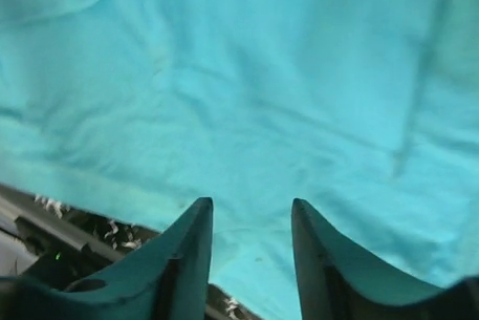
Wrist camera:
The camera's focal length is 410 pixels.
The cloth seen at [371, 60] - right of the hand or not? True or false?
true
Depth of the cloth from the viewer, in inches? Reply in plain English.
7.9 inches, roughly.
